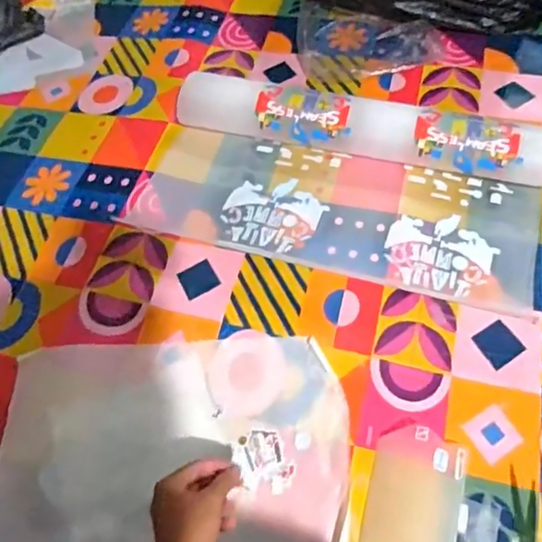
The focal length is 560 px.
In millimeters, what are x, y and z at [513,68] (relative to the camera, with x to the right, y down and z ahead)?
(438, -365, 956)

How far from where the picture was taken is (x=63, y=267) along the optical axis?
85.6 centimetres

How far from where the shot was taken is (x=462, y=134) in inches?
32.04

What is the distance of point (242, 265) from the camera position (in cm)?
81.6

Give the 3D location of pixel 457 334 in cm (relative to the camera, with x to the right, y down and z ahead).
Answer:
(24.9, 8.2, 74.2)

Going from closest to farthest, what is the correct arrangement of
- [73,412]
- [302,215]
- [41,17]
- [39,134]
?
[73,412]
[302,215]
[39,134]
[41,17]

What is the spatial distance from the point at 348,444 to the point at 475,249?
0.333 meters

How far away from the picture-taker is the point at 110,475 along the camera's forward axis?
704 mm

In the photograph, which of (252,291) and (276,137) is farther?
(276,137)

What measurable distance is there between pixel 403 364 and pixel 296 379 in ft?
0.462

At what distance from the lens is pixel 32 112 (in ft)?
3.409

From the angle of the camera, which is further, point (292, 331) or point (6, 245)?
point (6, 245)

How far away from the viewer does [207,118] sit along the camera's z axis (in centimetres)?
94.3

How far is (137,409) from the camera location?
28.98 inches

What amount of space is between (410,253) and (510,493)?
0.323 m

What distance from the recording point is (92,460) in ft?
2.328

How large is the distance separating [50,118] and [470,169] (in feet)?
2.458

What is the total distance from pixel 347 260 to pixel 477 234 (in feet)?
0.664

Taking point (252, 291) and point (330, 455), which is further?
point (252, 291)

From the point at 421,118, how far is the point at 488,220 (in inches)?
7.33

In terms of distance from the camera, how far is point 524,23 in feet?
3.243

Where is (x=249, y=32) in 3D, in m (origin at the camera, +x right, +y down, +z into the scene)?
(-0.042, -0.496, 1.120)

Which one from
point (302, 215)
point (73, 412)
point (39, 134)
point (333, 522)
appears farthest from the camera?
point (39, 134)
